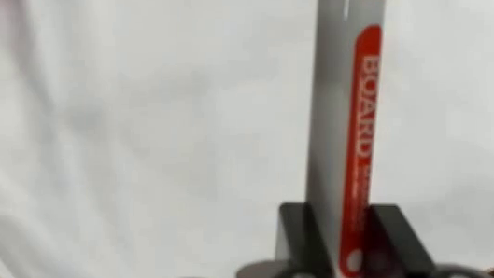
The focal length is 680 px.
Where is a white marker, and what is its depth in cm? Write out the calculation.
Location: (348, 48)
Edge pixels: (314, 59), (379, 63)
Span in pixels = √((379 - 314)² + (63 - 59)²) = 65 px
Actual span ≈ 1.4 cm
Depth = focal length × actual span / span in pixels = 680 × 1.4 / 65 = 14.6 cm
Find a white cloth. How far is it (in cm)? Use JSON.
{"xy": [147, 124], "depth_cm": 33.4}
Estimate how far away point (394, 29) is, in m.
0.30
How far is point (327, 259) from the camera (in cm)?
13.7
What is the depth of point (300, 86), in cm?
31.9
